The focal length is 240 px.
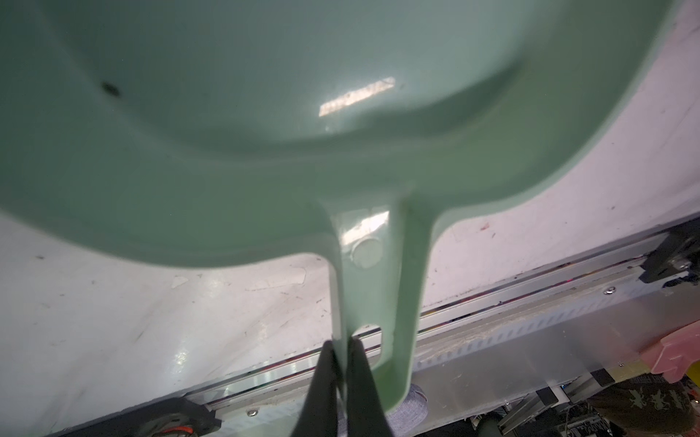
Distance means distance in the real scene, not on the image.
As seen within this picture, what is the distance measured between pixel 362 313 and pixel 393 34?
0.078 meters

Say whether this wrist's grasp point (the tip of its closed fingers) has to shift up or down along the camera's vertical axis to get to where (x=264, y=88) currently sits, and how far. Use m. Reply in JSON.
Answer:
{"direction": "up", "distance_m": 0.083}

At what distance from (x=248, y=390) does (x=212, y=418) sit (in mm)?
40

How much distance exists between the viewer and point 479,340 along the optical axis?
24.8 centimetres

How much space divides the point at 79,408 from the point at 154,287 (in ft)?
0.471

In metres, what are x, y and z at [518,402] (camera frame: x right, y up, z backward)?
(0.436, -0.438, -0.614)

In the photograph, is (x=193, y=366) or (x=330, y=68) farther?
(x=193, y=366)

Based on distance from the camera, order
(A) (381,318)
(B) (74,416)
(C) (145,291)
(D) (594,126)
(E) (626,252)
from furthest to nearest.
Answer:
(E) (626,252)
(B) (74,416)
(C) (145,291)
(A) (381,318)
(D) (594,126)

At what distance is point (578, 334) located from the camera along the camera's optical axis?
314 millimetres

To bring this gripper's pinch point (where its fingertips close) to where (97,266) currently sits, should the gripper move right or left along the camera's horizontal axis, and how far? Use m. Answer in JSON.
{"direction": "left", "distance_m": 0.098}

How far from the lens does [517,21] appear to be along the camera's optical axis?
67 millimetres

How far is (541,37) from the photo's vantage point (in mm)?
69

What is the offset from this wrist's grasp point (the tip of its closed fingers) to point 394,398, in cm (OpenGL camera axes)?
(2.0, -1.5, 0.0)

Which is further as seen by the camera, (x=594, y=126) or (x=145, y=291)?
(x=145, y=291)

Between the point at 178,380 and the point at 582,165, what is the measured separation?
271mm

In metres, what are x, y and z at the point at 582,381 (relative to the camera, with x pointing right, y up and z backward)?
(0.534, -0.347, -0.549)

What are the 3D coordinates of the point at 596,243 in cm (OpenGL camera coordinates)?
(17.8, -1.8, -17.3)

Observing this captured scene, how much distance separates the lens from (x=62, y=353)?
12.7 centimetres

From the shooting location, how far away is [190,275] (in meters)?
0.112

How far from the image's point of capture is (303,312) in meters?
0.150

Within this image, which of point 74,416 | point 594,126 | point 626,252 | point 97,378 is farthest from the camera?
point 626,252

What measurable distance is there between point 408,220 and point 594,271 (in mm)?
242

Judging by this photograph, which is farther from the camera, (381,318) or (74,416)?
(74,416)

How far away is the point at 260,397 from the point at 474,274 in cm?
21.2

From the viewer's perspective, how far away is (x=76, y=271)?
98 mm

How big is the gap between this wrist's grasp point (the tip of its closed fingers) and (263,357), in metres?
0.107

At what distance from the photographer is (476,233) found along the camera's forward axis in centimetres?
13.7
